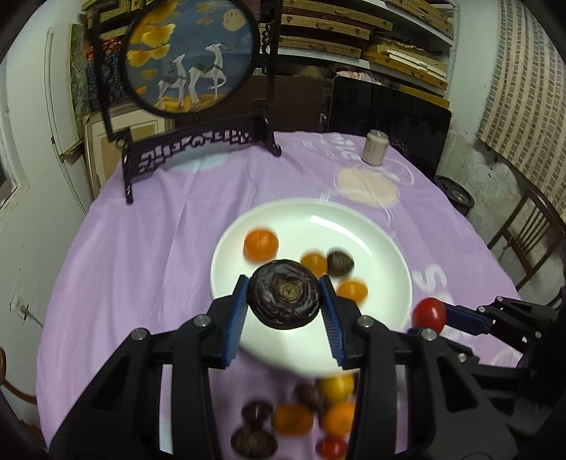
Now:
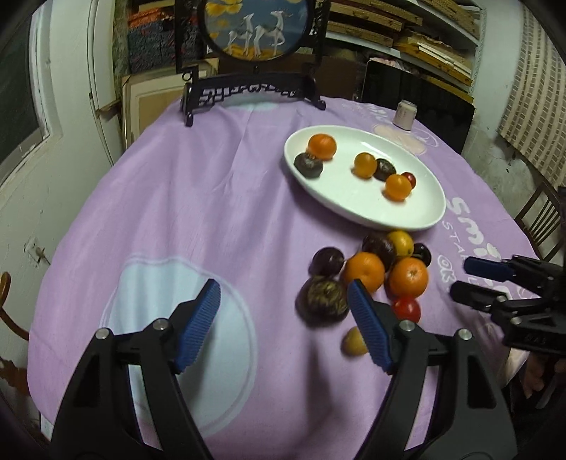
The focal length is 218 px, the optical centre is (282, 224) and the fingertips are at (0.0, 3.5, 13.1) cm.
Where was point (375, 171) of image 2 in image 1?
[325, 271]
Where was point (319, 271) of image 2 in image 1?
[249, 421]
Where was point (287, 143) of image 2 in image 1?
[218, 247]
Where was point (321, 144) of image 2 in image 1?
[258, 246]
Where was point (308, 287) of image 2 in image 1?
[236, 440]
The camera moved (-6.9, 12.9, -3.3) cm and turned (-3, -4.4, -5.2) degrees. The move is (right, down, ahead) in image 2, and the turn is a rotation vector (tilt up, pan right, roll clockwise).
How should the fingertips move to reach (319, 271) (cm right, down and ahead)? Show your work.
In image 1: (249, 421)
Lens distortion: too large to triangulate
Estimated depth ≈ 18.4 cm
Right of the camera ≈ 3.2 cm
Down from the camera ≈ 4.1 cm
Offset = (right, down, depth) - fingertips = (3.2, 4.1, 18.4) - (0.0, 3.5, 13.1) = (3.2, 0.6, 5.3) cm
Would the fingertips close on that exact spot? no
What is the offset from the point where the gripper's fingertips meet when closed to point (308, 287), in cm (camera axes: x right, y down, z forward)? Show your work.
In image 1: (236, 440)
Lens distortion: too large to triangulate
Estimated depth ≈ 16.8 cm
Right of the camera ≈ 2.1 cm
Down from the camera ≈ 5.1 cm
Offset = (right, down, depth) - fingertips = (2.1, 5.1, 16.8) - (0.0, 3.5, 13.1) = (2.1, 1.6, 3.7) cm
Would the fingertips close on that exact spot? no
